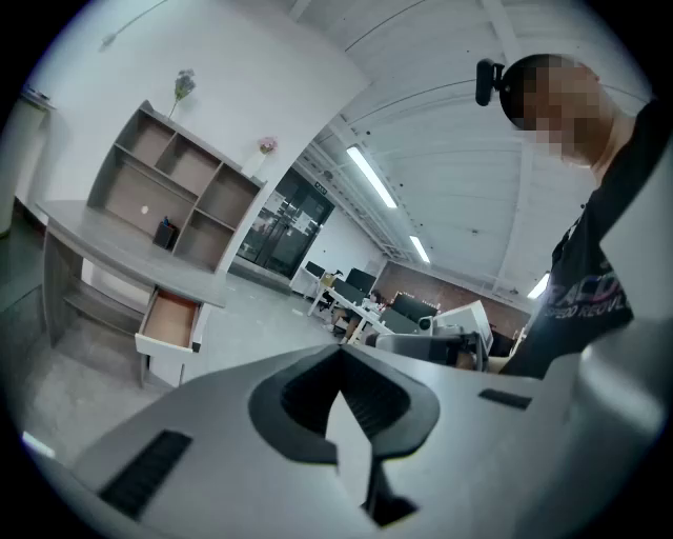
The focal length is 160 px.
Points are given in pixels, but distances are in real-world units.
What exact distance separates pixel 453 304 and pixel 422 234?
208.4cm

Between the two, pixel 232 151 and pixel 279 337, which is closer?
pixel 232 151

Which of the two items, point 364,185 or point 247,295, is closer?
point 247,295

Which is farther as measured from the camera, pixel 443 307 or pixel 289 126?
pixel 443 307

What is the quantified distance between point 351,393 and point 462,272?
465.5cm

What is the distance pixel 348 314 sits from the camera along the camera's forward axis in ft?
9.004

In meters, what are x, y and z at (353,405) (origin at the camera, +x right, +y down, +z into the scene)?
(0.011, 0.094, 0.090)

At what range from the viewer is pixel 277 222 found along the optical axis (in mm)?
3295

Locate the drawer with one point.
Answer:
(170, 322)

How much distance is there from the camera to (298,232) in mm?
3585

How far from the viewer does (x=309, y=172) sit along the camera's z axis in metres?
2.840

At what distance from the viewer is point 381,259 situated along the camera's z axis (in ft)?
16.603

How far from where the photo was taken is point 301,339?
77.75 inches

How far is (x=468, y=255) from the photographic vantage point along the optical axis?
2.719 meters

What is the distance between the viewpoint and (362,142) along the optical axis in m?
1.807

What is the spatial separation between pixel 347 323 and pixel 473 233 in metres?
2.695

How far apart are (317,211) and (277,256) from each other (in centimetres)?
143.2

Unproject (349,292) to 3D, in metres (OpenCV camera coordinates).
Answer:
(0.184, 0.352, 2.515)
